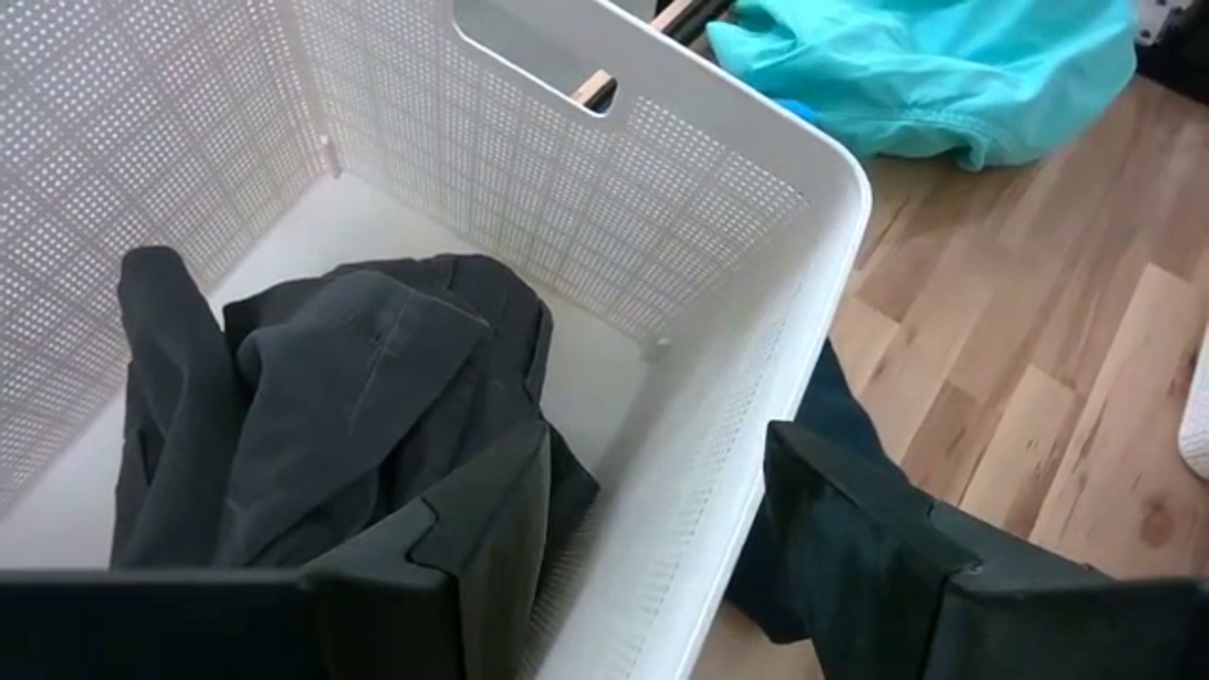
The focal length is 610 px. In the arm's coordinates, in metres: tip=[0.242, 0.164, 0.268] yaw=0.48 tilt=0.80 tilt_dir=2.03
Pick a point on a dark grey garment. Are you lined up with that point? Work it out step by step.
Dark grey garment: at (359, 397)
Where the gripper would land, going straight down: (632, 554)
Offset right in the image ≈ -0.099 m
Offset up in the image ≈ 0.049 m
Image right, in the arm's axes = (cos(yaw), sin(yaw)) = (cos(0.48), sin(0.48)) = (0.887, 0.462)
Image up, in the arm's axes = (-sin(yaw), cos(yaw)) = (-0.462, 0.887)
Move = offset right · image right + offset up · image up = -0.099 · (0.887, 0.462) + 0.049 · (-0.462, 0.887) = (-0.110, -0.002) m
New position = tip + move = (0.242, 0.164) + (-0.110, -0.002) = (0.132, 0.162) m
Length of the move = √((-0.110)² + (-0.002)²) = 0.110 m
Lined up (within 0.02 m)? 0.110 ≥ 0.02, so no
